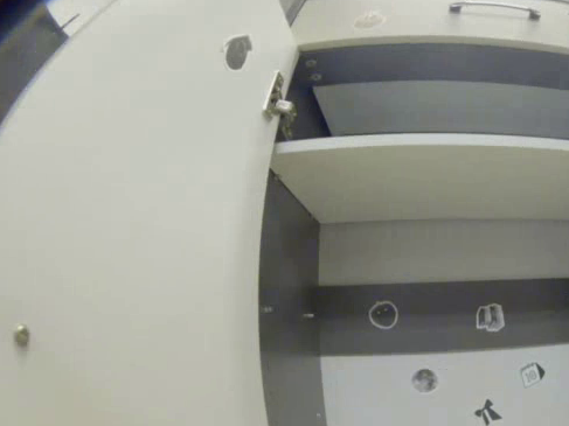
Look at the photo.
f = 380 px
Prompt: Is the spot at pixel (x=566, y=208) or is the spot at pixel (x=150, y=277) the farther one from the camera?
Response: spot at pixel (x=566, y=208)

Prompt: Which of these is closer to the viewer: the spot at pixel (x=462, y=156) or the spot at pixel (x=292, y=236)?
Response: spot at pixel (x=462, y=156)

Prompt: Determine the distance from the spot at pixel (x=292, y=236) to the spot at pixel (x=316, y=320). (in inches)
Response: 6

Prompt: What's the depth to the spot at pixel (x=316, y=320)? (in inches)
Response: 20

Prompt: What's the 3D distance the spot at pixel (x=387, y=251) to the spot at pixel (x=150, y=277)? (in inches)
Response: 16

